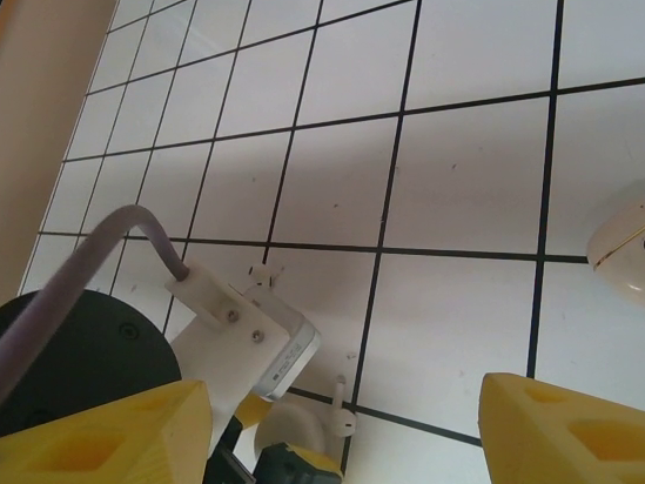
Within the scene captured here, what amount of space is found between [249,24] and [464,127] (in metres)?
0.280

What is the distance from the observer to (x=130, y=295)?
45.1 cm

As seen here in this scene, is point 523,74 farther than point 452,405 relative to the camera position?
Yes

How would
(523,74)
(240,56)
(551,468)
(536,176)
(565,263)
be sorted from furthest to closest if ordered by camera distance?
(240,56)
(523,74)
(536,176)
(565,263)
(551,468)

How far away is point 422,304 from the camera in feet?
0.915

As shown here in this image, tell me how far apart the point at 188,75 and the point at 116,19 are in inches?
10.11

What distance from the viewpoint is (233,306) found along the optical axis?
196 millimetres

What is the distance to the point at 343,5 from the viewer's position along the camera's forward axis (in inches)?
15.46

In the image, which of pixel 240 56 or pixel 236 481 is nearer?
pixel 236 481

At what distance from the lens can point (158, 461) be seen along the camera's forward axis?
0.233 ft

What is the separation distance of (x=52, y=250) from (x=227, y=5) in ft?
1.181

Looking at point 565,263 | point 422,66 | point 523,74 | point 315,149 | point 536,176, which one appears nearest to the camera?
point 565,263

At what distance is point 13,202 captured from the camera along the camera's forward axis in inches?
25.13

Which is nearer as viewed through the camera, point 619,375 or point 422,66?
point 619,375

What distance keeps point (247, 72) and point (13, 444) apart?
0.424 metres

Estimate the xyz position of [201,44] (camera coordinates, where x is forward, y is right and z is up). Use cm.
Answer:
(50.7, -13.3, 21.8)

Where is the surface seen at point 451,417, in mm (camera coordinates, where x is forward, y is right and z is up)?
(252, 70, -95)

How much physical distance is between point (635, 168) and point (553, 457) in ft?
0.735

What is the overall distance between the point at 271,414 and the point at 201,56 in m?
0.383

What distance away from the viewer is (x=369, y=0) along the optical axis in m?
0.377

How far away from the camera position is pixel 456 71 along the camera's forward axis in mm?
310

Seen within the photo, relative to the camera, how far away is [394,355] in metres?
0.281

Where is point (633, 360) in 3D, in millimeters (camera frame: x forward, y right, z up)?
(212, 145, -55)
